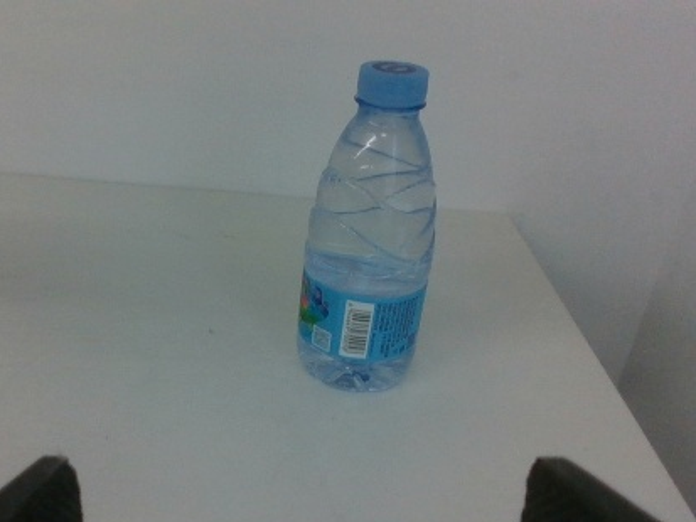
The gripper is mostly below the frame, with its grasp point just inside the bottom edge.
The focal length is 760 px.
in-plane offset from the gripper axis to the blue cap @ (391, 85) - Right by 49 millimeters, up by 43 millimeters
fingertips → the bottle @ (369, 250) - 265 millimeters
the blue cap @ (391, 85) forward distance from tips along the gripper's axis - 261 millimeters
